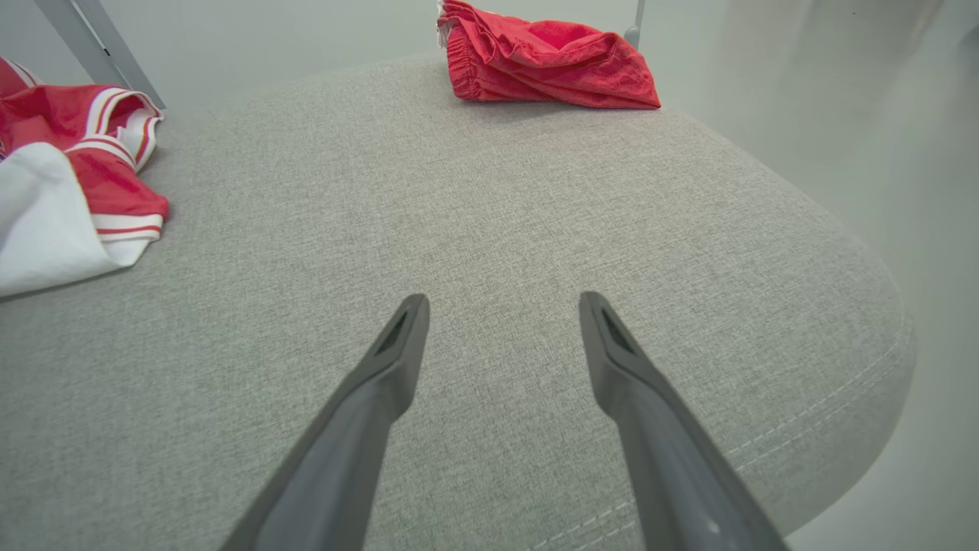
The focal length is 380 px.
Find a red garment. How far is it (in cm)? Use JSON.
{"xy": [518, 60], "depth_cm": 25.0}
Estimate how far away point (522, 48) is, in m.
0.248
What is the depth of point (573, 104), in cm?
29.7
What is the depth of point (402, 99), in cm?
31.8
